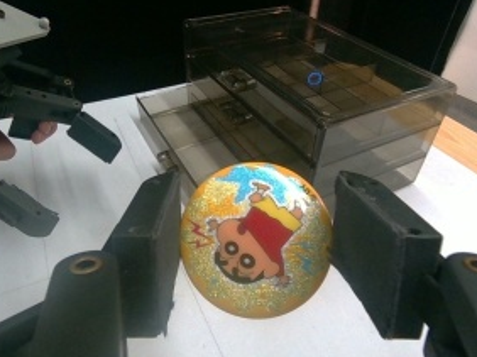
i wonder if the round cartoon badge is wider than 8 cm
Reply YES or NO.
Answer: NO
